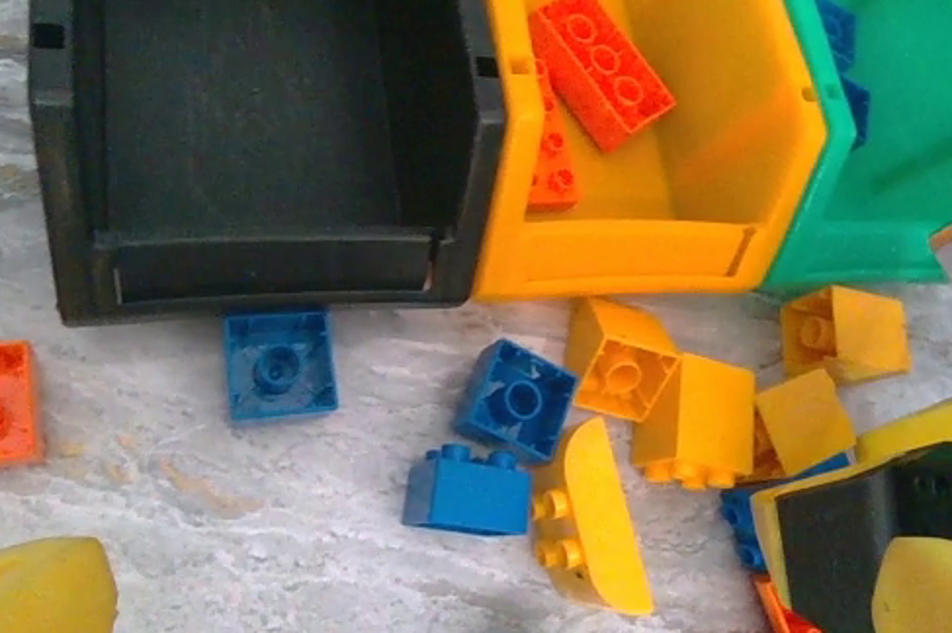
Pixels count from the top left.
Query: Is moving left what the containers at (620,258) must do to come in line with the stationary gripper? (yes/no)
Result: yes
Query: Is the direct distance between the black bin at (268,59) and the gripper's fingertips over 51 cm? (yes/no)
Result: no
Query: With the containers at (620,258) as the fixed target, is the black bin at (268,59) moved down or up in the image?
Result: down
